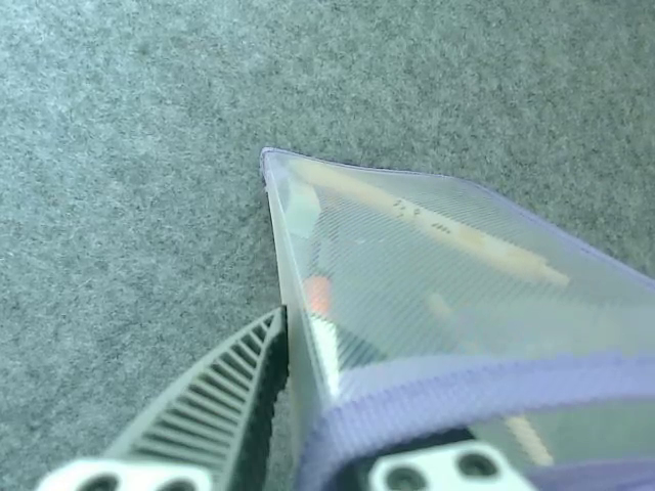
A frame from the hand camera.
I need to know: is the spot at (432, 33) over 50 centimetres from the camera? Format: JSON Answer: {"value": false}
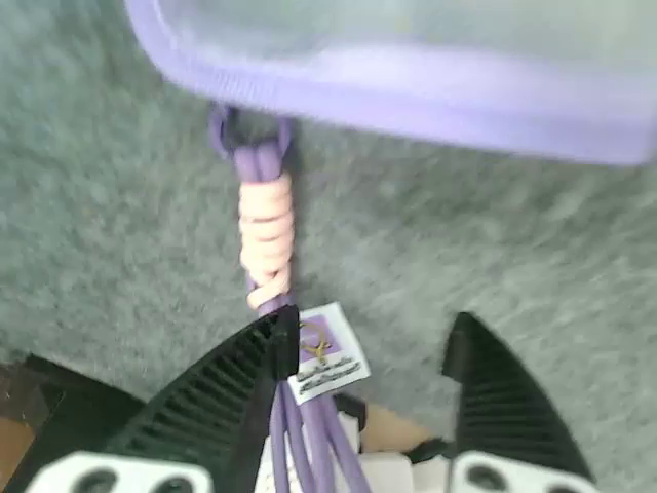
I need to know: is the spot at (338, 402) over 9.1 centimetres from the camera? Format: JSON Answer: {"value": true}
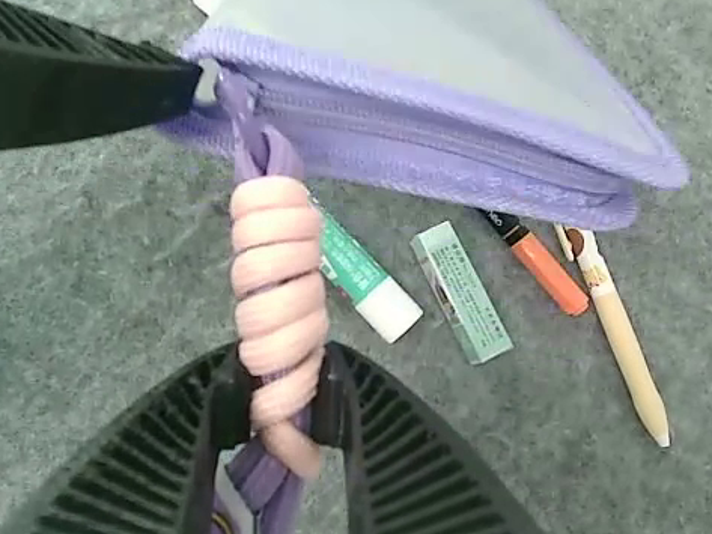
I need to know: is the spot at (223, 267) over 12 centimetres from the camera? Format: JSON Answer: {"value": true}
